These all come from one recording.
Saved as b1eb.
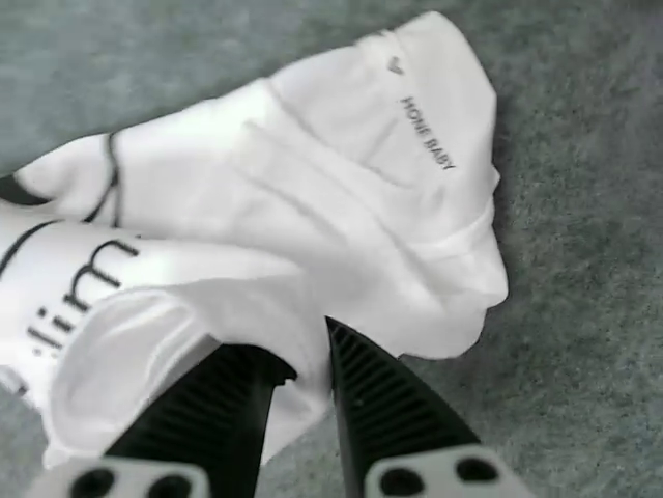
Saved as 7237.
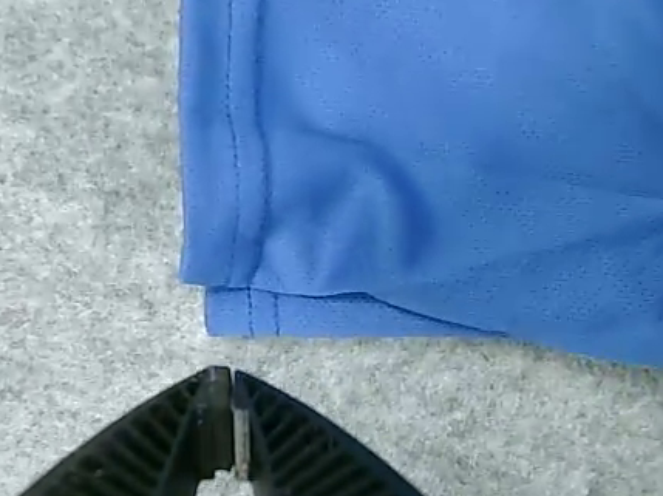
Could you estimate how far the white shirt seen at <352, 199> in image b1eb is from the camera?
Approximately 155 millimetres.

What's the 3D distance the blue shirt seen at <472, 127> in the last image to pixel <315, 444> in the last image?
Just about 87 millimetres.

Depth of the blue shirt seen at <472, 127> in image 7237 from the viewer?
Approximately 164 millimetres.

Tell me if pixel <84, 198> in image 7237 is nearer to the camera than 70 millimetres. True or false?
False

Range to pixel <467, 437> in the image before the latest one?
The camera is 84 millimetres from pixel <467, 437> in the image before the latest one.

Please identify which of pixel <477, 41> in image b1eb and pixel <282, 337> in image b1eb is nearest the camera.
Pretty sure it's pixel <282, 337> in image b1eb.

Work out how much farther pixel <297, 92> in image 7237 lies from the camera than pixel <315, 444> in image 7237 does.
52 millimetres.

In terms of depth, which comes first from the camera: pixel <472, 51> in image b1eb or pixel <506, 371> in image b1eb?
Pixel <472, 51> in image b1eb is in front.

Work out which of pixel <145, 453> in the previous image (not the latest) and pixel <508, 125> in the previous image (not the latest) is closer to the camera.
Pixel <145, 453> in the previous image (not the latest).

